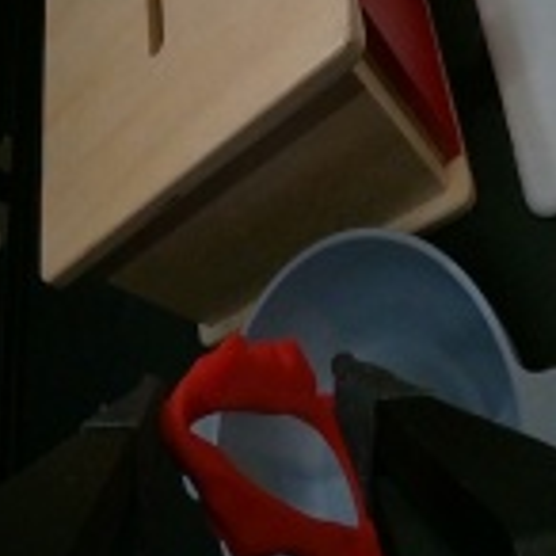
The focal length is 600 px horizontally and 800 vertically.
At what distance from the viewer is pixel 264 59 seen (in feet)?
0.656

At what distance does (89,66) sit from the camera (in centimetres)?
26.5

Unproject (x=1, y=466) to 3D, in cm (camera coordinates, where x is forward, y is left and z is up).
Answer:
(43.5, 21.0, -10.8)

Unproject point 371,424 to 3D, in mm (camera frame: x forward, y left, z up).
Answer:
(122, -19, -22)

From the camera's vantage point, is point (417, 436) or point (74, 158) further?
point (74, 158)

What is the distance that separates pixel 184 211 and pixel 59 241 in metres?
0.058

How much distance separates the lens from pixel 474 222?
10.65 inches

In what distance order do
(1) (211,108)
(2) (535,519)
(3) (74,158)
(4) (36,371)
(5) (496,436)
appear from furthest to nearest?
(4) (36,371), (3) (74,158), (1) (211,108), (5) (496,436), (2) (535,519)

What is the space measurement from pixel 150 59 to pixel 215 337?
13.1 cm

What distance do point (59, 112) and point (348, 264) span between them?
144 mm

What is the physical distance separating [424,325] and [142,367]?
0.640 ft

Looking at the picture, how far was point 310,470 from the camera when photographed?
27.7 cm

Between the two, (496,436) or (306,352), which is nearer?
(496,436)

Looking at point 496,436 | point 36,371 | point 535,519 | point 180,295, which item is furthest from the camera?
point 36,371

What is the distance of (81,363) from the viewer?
0.416 metres

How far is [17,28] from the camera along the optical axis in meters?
0.561

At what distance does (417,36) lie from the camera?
0.257 m

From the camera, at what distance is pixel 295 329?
26.8cm

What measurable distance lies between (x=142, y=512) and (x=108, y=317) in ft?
0.990

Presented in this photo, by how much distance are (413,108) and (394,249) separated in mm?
44

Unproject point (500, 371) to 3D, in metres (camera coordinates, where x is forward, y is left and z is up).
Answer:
(0.222, -0.081, -0.026)

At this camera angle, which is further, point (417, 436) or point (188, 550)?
point (188, 550)

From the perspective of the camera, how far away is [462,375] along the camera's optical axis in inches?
9.81
